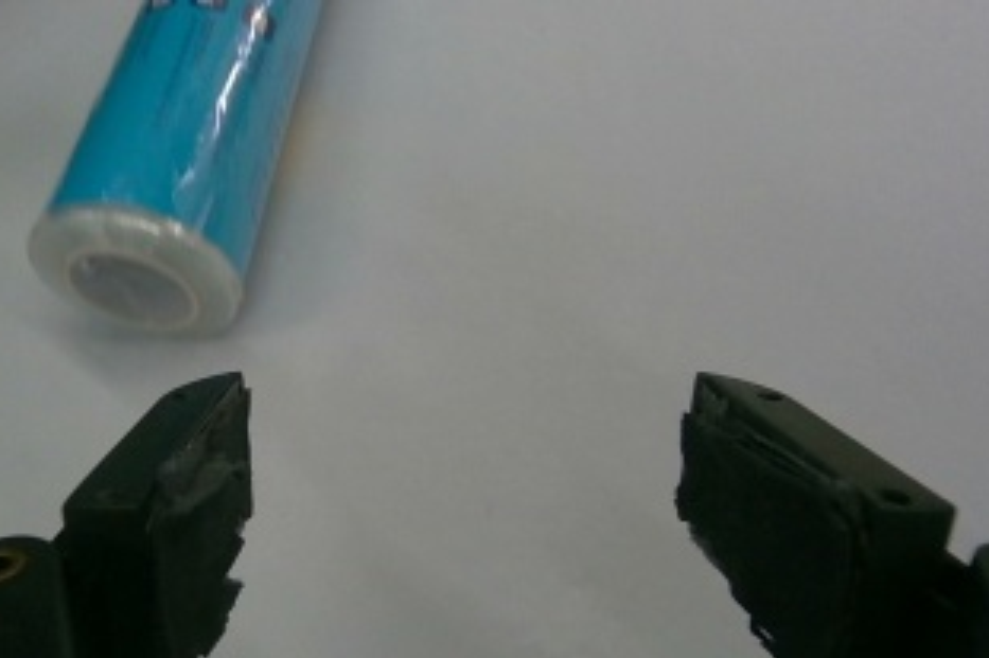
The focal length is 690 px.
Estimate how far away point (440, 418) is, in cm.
20.8
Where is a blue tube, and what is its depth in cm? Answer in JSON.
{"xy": [141, 246], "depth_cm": 18.8}
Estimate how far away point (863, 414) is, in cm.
19.9
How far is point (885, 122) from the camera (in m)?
0.25
